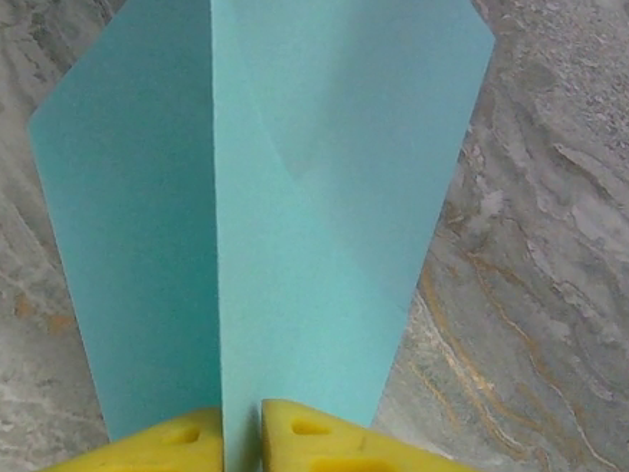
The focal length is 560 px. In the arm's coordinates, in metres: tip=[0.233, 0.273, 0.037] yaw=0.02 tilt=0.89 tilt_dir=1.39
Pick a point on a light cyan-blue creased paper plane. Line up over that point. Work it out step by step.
Light cyan-blue creased paper plane: at (247, 149)
Going straight down, the gripper lands at: (248, 430)
Offset right in the picture ≈ 0.004 m
Offset up in the picture ≈ 0.061 m
Picture right, in the arm's axes = (cos(yaw), sin(yaw)) = (cos(0.02), sin(0.02)) = (1.000, 0.020)
Picture up, in the arm's axes = (-sin(yaw), cos(yaw)) = (-0.020, 1.000)
Move = offset right · picture right + offset up · picture up = 0.004 · (1.000, 0.020) + 0.061 · (-0.020, 1.000) = (0.003, 0.061) m
Target = tip + move = (0.233, 0.273) + (0.003, 0.061) = (0.236, 0.334) m
Distance to move = √(0.003² + 0.061²) = 0.061 m
Lined up before the move (within 0.02 m)? 0.061 ≥ 0.02, so no
